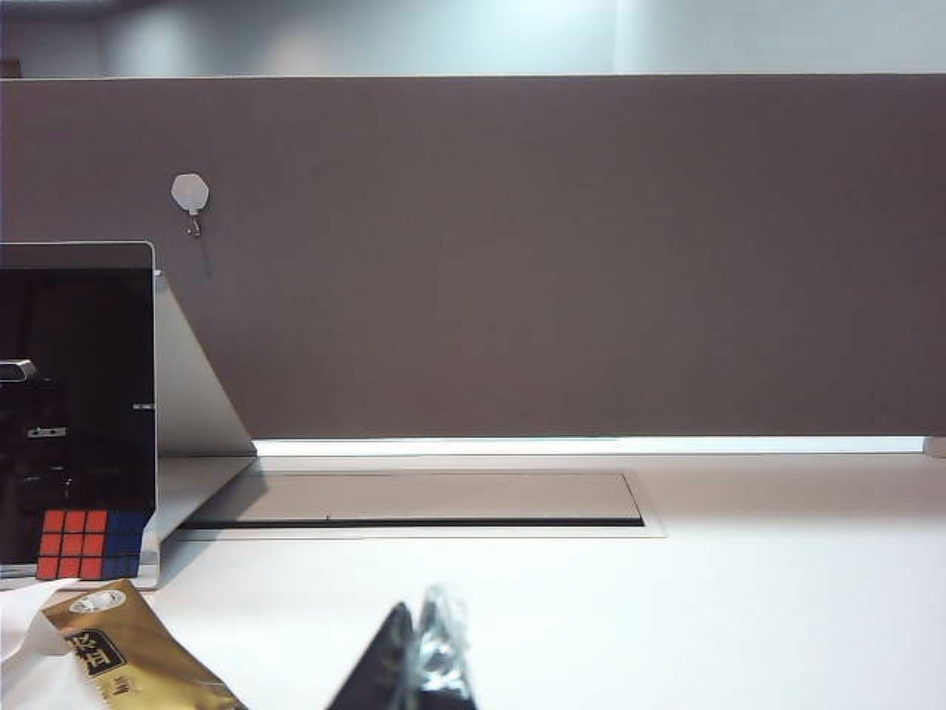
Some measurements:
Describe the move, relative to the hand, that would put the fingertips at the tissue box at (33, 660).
18.1 cm left, 17.4 cm down, 10.6 cm forward
